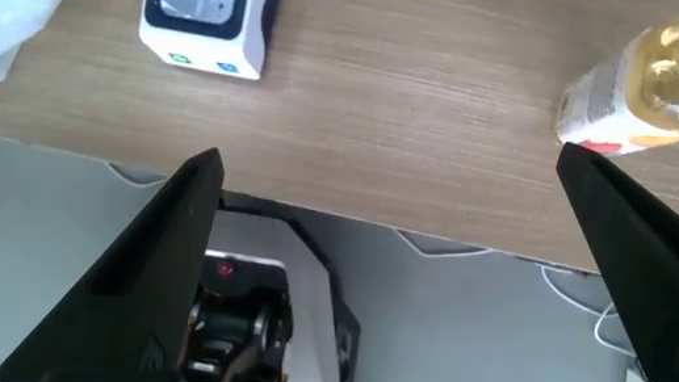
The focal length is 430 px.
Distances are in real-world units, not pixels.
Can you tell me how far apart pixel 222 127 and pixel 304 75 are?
0.091 metres

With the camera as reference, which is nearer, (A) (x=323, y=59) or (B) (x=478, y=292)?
(A) (x=323, y=59)

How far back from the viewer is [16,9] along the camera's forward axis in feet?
1.198

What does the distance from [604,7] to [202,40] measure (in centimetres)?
35.3

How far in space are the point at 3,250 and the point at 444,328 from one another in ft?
4.106

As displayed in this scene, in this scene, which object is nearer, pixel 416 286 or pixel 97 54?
pixel 97 54

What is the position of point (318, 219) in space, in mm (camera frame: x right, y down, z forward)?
(-55, 75, 1146)

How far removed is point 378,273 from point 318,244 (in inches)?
6.92

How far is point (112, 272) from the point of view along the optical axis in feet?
0.261

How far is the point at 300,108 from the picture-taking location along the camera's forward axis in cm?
39.7

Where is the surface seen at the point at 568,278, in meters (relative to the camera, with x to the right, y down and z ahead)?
(0.581, 0.223, 1.067)

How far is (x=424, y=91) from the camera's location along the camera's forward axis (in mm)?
385

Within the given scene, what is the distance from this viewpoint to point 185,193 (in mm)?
99

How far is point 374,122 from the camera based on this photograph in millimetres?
389

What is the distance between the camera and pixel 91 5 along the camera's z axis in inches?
16.54

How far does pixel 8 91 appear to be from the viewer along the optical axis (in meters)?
0.428

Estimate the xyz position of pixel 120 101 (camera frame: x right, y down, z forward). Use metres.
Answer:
(-0.211, -0.086, 0.415)

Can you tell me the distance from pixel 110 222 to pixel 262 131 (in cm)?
100.1

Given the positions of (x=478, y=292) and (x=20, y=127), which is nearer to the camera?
(x=20, y=127)

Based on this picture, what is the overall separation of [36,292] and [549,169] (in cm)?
138.5

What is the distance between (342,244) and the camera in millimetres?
1138
